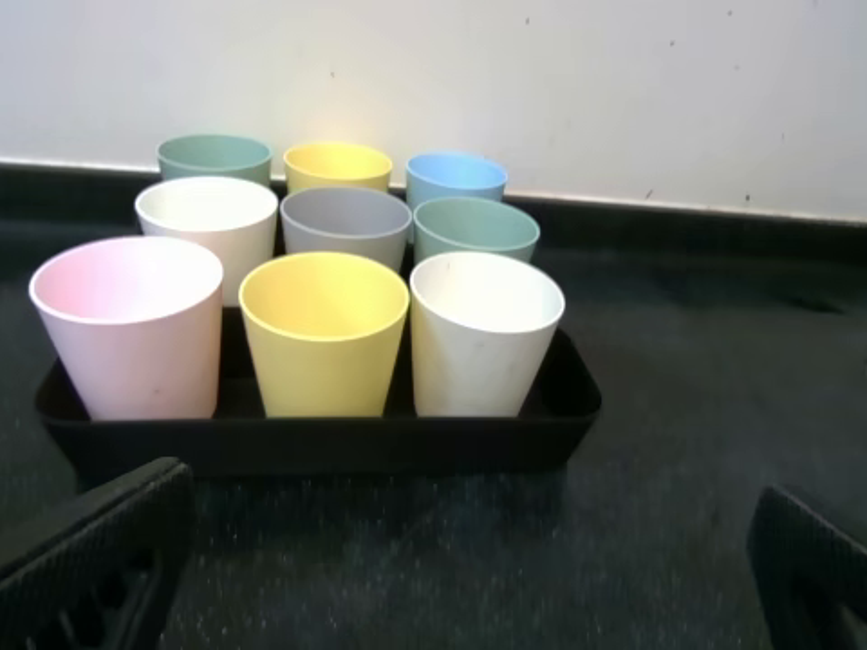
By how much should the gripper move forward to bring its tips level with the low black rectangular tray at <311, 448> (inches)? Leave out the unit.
5.5
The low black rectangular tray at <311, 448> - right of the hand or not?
no
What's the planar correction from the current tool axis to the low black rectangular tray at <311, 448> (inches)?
2.7 to the left / 3.7 down
